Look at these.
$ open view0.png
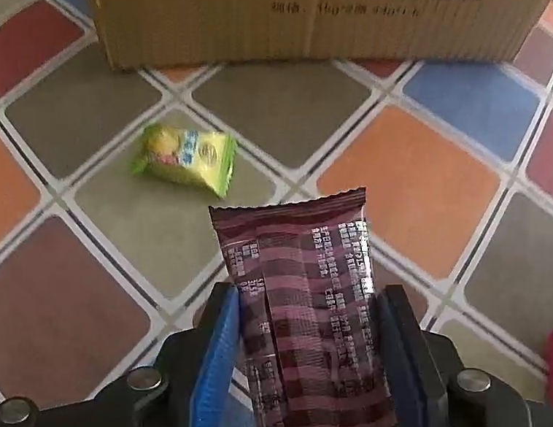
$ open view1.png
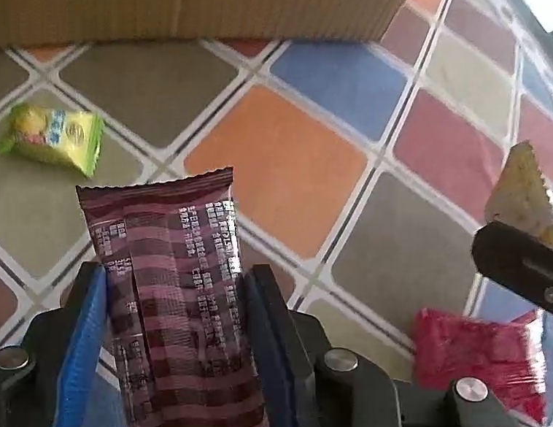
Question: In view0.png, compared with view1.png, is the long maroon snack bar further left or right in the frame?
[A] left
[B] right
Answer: B

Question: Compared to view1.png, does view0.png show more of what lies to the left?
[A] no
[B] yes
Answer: B

